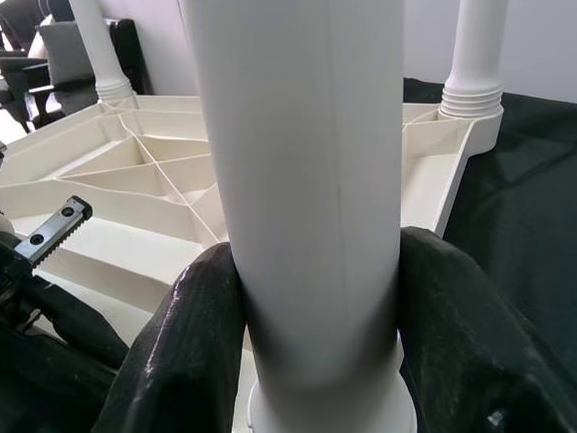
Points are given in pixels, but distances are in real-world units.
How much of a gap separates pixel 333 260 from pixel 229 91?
3.3cm

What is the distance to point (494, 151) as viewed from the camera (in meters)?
0.420

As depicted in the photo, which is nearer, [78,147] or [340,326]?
[340,326]

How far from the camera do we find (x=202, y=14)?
6.1cm

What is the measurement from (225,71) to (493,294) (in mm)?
55

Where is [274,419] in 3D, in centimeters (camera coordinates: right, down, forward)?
(-0.3, 4.6, 9.1)

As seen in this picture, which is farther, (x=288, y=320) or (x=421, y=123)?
(x=421, y=123)

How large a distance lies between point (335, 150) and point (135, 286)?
0.769 ft

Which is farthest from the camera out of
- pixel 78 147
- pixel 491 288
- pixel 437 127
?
pixel 78 147

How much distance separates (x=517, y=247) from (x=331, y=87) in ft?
0.971

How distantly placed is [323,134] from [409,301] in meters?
0.036

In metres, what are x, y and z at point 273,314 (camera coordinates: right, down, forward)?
(-0.003, 0.019, 0.077)

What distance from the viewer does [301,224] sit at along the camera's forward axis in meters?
0.067

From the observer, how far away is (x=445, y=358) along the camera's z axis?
6.2 cm

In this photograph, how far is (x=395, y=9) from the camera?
0.209ft

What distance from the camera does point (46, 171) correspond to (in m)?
0.469

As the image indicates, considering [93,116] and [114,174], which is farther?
[93,116]

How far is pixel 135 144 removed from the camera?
1.496 ft

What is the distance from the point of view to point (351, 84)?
0.204ft

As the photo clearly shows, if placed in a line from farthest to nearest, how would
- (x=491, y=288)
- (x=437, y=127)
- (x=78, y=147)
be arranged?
(x=78, y=147)
(x=437, y=127)
(x=491, y=288)

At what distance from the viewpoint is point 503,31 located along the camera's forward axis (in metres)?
0.320

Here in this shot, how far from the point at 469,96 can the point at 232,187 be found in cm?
32.9

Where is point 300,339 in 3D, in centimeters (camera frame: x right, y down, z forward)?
(0.2, 2.3, 7.6)
